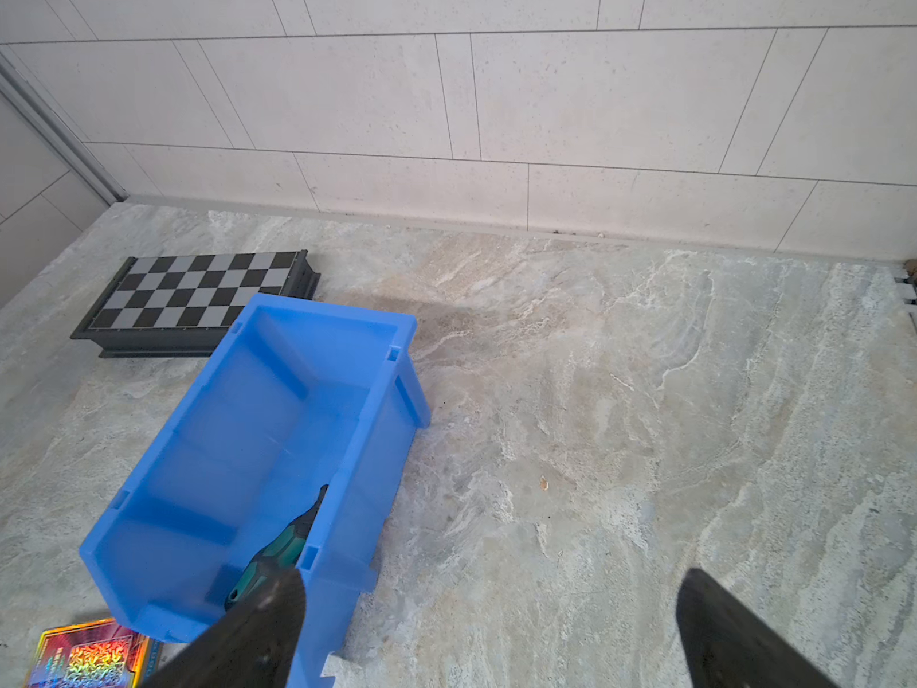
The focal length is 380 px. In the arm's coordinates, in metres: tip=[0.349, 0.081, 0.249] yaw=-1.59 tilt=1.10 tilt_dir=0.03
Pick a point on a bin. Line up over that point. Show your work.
Bin: at (301, 411)
Where the gripper would land: (513, 637)
Offset right in the picture ≈ -0.214 m
Offset up in the picture ≈ 0.188 m
Picture right, in the arm's axes = (cos(yaw), sin(yaw)) = (cos(-1.59), sin(-1.59)) = (-0.019, -1.000)
Picture up, in the arm's axes = (-sin(yaw), cos(yaw)) = (1.000, -0.019)
Move = offset right · picture right + offset up · picture up = -0.214 · (-0.019, -1.000) + 0.188 · (1.000, -0.019) = (0.192, 0.210) m
Target = tip + move = (0.349, 0.081) + (0.192, 0.210) = (0.541, 0.291) m
Distance to move = √(0.192² + 0.210²) = 0.285 m
Lined up before moving (within 0.02 m)? 0.285 ≥ 0.02, so no
